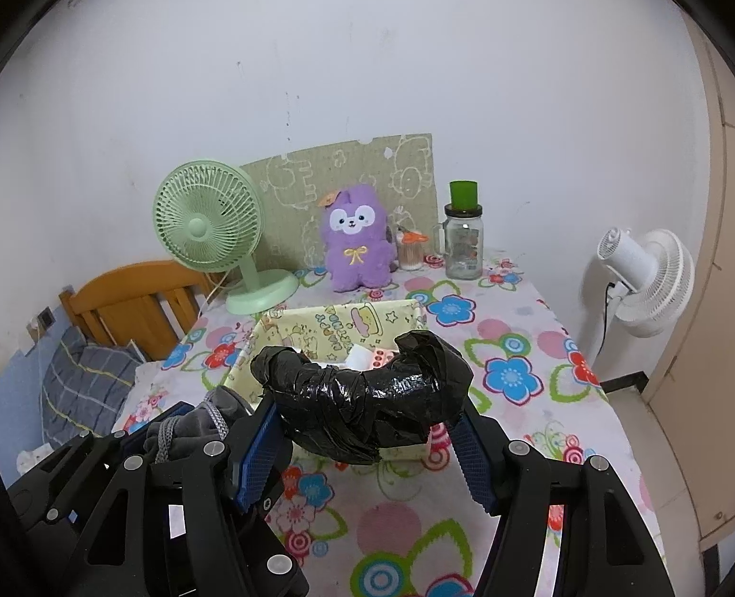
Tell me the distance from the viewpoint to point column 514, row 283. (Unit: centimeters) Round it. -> Close to 52 cm.
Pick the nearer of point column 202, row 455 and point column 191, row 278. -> Point column 202, row 455, it seems.
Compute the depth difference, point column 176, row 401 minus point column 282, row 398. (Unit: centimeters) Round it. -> by 27 cm
